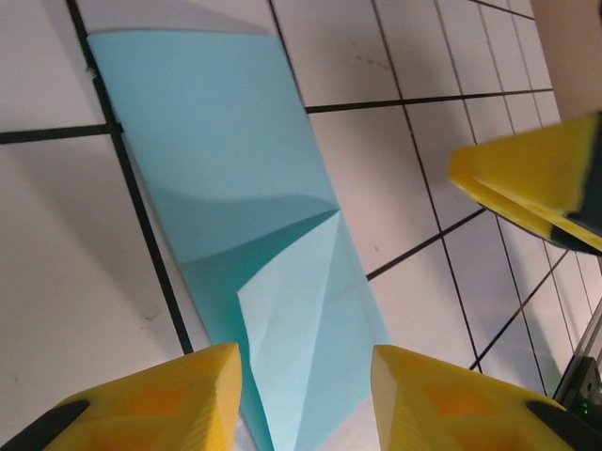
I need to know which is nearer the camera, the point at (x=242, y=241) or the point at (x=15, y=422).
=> In the depth comparison of the point at (x=242, y=241) and the point at (x=15, y=422), the closer one is the point at (x=15, y=422).
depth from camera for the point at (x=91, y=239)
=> From the viewpoint of this photo, the point at (x=91, y=239) is 128 millimetres away.
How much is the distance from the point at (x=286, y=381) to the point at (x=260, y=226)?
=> The real-world distance between the point at (x=286, y=381) and the point at (x=260, y=226) is approximately 72 millimetres.
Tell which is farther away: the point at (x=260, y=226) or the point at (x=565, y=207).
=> Between the point at (x=260, y=226) and the point at (x=565, y=207), the more distant from the lens is the point at (x=260, y=226).
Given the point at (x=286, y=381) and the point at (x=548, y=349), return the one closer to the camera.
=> Comparing how far the point at (x=286, y=381) and the point at (x=548, y=349) are from the camera, the nearer is the point at (x=286, y=381).
